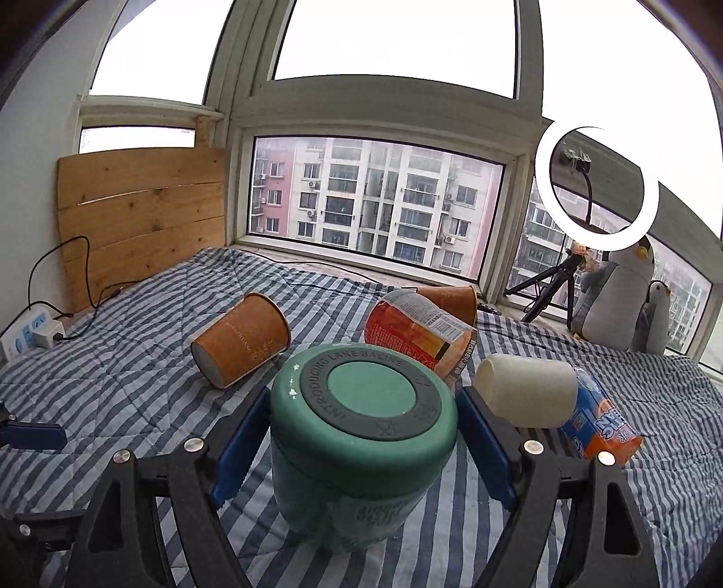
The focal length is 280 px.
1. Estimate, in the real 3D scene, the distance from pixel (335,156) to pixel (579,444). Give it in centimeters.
roughly 71.4 centimeters
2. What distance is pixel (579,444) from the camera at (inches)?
roughly 7.4 inches
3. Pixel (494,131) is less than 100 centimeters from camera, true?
yes
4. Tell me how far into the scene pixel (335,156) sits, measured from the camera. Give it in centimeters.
roughly 60.3 centimeters
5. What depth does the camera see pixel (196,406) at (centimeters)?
roughly 21.0 centimeters
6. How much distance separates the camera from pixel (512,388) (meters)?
roughly 0.219 meters
